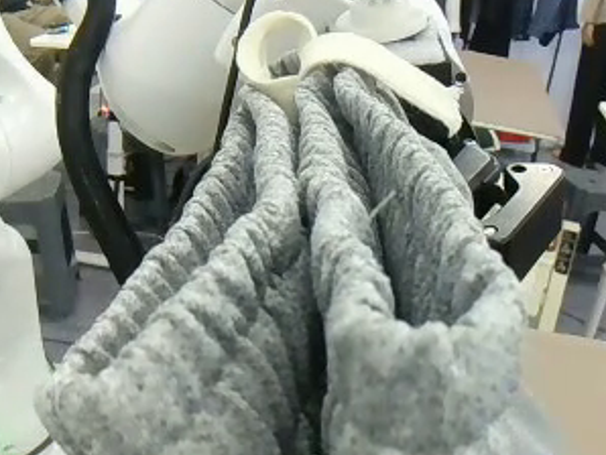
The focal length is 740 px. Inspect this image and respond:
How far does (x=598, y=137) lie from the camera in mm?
3978

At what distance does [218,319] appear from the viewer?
8.1 cm

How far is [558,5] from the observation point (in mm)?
3849

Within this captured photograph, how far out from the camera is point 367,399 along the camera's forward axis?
0.068m

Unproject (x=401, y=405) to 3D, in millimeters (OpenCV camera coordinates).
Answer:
(9, 16, 66)

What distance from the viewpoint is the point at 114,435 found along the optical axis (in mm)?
73

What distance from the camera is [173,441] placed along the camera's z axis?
2.97 inches

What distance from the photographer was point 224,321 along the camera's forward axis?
8.1 centimetres

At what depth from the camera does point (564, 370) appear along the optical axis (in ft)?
2.596

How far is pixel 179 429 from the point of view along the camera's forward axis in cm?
7.6
